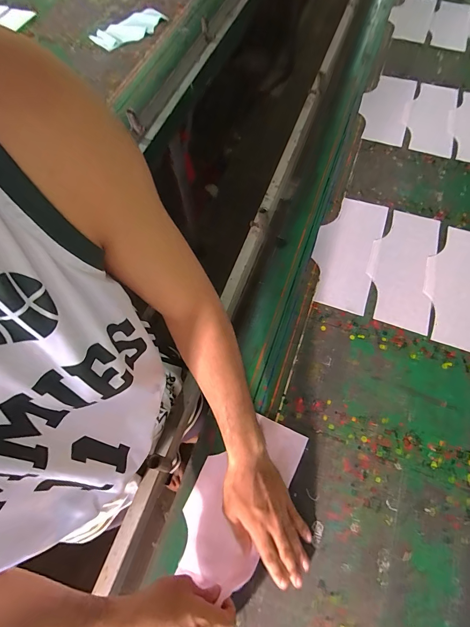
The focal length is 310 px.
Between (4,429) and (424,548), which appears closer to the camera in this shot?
(4,429)

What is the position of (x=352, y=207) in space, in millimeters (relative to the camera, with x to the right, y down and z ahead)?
(278, -247, 724)

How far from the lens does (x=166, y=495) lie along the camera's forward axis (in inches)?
50.22

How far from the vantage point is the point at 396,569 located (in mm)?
442

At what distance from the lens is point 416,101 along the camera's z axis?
0.881 m

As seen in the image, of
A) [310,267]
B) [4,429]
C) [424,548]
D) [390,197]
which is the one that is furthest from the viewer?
[390,197]

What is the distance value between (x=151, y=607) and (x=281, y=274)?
21.86 inches

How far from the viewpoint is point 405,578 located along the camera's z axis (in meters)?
0.437

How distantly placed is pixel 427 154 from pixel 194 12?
931 millimetres

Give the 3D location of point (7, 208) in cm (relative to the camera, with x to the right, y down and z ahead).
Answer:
(-12.7, -5.9, 17.9)

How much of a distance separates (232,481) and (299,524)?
12.7 centimetres

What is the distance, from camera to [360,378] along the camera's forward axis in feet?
1.834

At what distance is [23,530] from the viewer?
0.301 m

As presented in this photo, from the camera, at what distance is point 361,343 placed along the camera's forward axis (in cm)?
58.9

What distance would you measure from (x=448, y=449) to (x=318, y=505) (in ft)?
0.785

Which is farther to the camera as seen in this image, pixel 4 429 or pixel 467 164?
pixel 467 164

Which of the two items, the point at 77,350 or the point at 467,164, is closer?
the point at 77,350

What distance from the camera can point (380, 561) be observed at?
0.446 meters

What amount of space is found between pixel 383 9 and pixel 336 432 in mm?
1340

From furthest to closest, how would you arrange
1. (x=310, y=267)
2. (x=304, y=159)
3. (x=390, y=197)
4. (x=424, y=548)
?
(x=304, y=159) → (x=390, y=197) → (x=310, y=267) → (x=424, y=548)

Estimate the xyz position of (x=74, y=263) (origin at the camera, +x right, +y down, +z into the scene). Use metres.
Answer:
(-0.112, -0.035, 0.221)

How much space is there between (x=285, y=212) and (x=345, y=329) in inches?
12.46

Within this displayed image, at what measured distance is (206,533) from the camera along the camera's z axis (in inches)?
18.72
